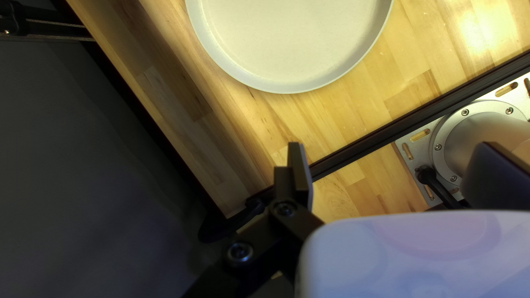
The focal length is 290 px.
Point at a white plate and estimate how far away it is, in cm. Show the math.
Location: (293, 33)
Opposite edges: (203, 46), (371, 46)
Span in pixels = 371 - 203 = 168 px
Real span: about 21.3 cm
Distance from the camera = focal length * real span / span in pixels = 290 * 21.3 / 168 = 36.8 cm
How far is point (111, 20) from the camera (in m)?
0.390
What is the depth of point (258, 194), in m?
0.461
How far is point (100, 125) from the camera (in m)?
0.464
